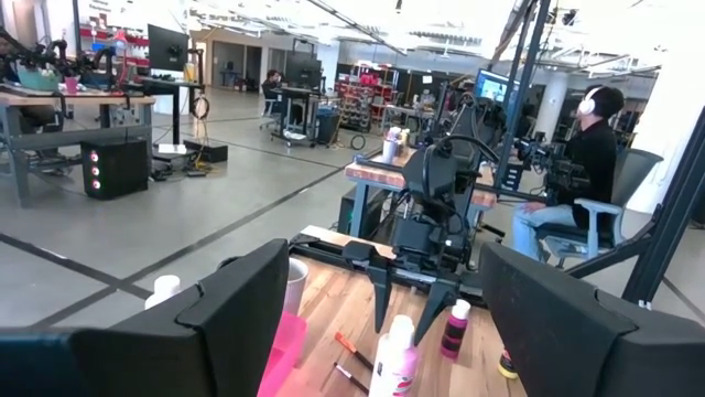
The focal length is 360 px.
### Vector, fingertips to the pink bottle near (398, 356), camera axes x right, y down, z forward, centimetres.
(4.1, 16.2, 30.6)

